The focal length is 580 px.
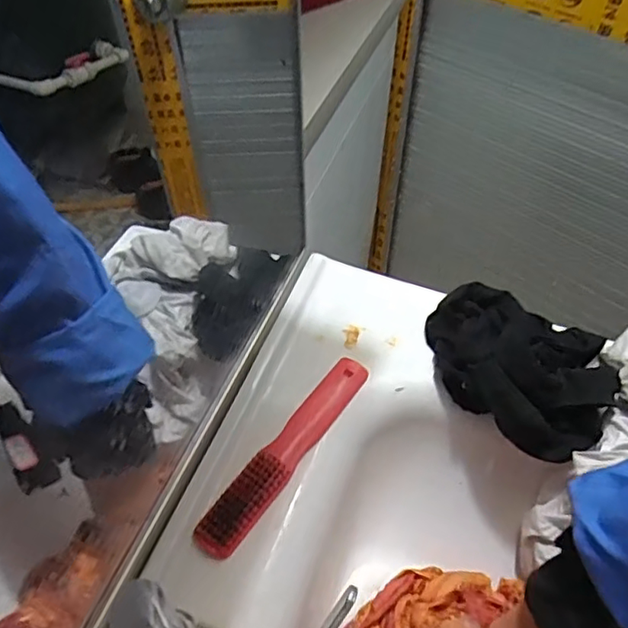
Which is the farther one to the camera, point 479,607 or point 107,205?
point 107,205

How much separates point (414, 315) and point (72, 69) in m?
1.27

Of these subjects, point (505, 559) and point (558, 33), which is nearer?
point (505, 559)

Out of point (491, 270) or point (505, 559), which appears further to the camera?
point (491, 270)

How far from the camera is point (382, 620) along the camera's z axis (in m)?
0.49

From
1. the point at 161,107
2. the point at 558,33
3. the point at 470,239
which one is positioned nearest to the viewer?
the point at 558,33

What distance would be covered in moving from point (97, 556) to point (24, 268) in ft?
0.86

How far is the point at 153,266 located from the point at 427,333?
28.8 centimetres

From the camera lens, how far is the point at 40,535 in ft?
1.79

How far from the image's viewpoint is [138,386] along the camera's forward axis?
1.589ft

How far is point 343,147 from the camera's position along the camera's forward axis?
1.00m

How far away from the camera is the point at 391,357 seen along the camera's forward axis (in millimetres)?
571

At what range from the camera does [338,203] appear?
108.2 cm

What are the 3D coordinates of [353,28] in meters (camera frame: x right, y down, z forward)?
(0.027, -0.195, 0.397)

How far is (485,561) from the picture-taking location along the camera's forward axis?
55.1 centimetres

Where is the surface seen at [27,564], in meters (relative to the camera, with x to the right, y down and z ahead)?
(-0.265, 0.231, 0.537)

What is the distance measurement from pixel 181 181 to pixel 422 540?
599 millimetres

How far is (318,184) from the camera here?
1074mm

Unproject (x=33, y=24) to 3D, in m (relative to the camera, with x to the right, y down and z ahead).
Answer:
(-0.709, -0.730, 1.467)

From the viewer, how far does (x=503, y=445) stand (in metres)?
0.53

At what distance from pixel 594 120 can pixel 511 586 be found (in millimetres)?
546

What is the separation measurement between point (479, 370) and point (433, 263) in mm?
556

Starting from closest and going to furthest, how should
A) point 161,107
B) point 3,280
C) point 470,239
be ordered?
point 3,280 → point 161,107 → point 470,239
